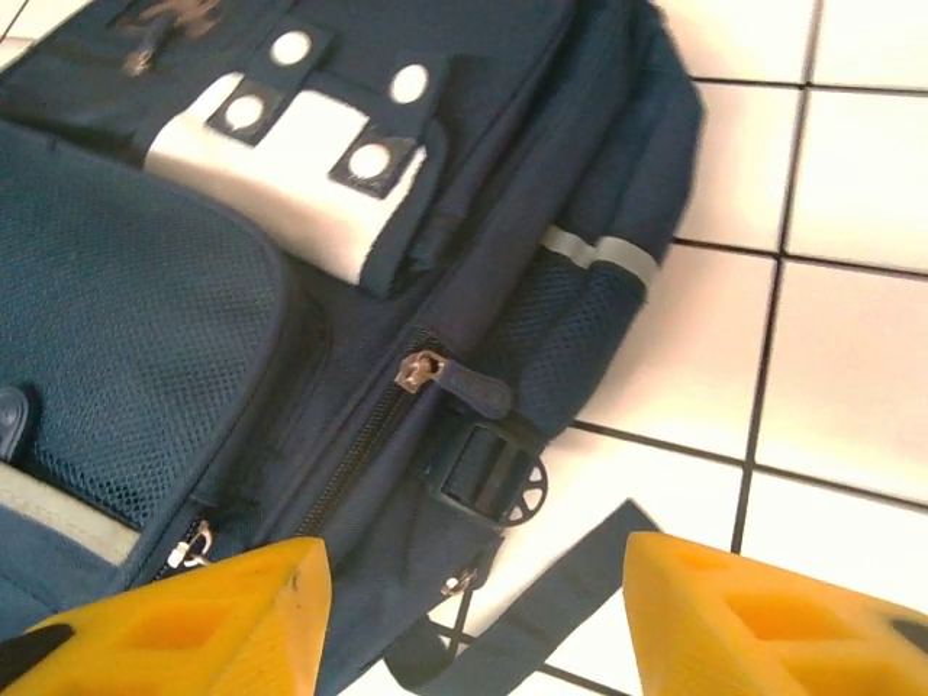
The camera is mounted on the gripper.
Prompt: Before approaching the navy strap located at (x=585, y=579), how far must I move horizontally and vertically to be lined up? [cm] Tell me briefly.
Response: Correction is 4.8 centimetres to the right and 11.7 centimetres down.

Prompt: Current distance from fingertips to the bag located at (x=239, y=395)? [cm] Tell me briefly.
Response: About 9.6 centimetres from the bag located at (x=239, y=395).

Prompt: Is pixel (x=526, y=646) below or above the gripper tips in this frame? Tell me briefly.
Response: Pixel (x=526, y=646) appears below the gripper tips in the frame.

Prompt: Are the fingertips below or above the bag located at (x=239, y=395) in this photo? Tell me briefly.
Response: In the photo, the fingertips are below the bag located at (x=239, y=395).

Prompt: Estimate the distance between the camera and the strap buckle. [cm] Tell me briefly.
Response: Roughly 19.4 centimetres from the viewpoint.

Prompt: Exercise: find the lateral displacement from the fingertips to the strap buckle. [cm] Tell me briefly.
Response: Estimate: 0.7 centimetres to the right.

